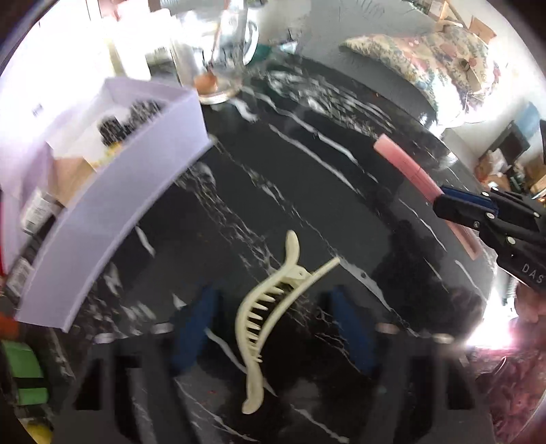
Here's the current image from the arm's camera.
Question: Which is at less depth: the spot at pixel <273, 300> or the spot at pixel <385, 344>? Reply in plain English.
Answer: Of the spot at pixel <273, 300> and the spot at pixel <385, 344>, the shallower in depth is the spot at pixel <385, 344>.

Question: Which is at less depth: the spot at pixel <159, 348> or the spot at pixel <360, 116>? Reply in plain English.
Answer: Of the spot at pixel <159, 348> and the spot at pixel <360, 116>, the shallower in depth is the spot at pixel <159, 348>.

Question: Which is at less depth: the spot at pixel <375, 364> or the spot at pixel <242, 173>? Reply in plain English.
Answer: Of the spot at pixel <375, 364> and the spot at pixel <242, 173>, the shallower in depth is the spot at pixel <375, 364>.

